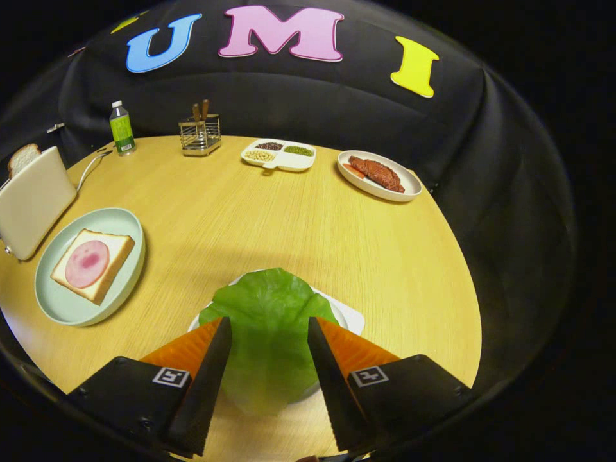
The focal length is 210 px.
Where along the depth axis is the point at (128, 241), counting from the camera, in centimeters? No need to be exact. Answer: 19 cm
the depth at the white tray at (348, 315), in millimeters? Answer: 197 mm
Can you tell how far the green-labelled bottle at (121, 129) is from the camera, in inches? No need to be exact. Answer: 14 in
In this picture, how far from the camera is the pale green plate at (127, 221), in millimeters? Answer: 214 mm
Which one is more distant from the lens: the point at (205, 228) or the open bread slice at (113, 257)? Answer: The point at (205, 228)
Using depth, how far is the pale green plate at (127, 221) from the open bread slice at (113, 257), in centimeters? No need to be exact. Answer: 7 cm
